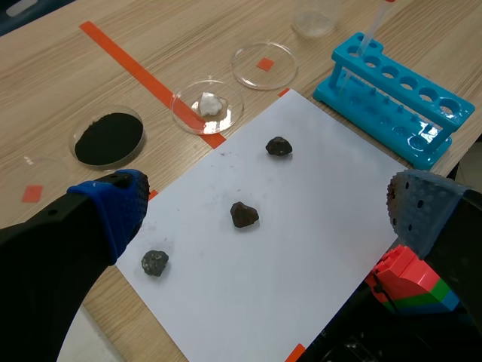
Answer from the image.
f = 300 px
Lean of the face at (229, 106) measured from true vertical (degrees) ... 90 deg
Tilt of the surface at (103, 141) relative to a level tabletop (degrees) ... 3 deg
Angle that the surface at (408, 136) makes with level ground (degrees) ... 1 deg
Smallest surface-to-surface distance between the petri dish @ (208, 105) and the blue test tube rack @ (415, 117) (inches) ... 3.5 inches
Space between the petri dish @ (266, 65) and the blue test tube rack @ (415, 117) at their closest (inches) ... 1.7 inches
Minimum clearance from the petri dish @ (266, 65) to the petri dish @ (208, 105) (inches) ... 0.7 inches
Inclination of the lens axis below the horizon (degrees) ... 62 deg
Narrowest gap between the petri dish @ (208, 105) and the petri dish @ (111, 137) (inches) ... 1.5 inches
